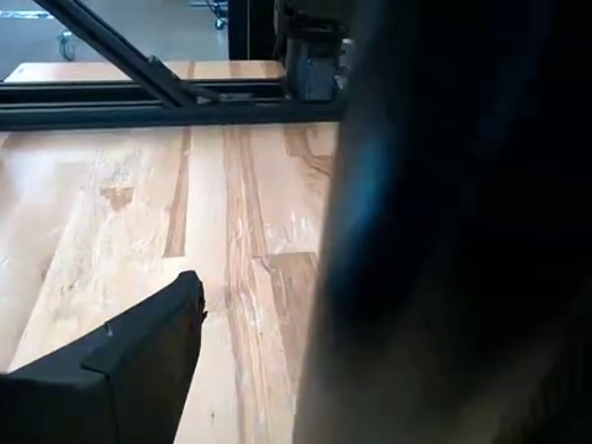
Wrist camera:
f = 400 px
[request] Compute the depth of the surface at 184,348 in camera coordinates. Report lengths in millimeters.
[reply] Roughly 85 mm from the viewpoint.
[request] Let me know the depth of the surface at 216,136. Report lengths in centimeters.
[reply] 39.5 cm from the camera.
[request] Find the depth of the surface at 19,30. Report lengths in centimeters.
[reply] The surface at 19,30 sits about 234.8 cm away.
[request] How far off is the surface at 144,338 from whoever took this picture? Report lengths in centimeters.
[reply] Looks like 6.6 cm.
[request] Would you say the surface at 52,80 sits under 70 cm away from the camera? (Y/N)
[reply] Y
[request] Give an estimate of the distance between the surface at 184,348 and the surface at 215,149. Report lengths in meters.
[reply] Roughly 0.310 m in a straight line.
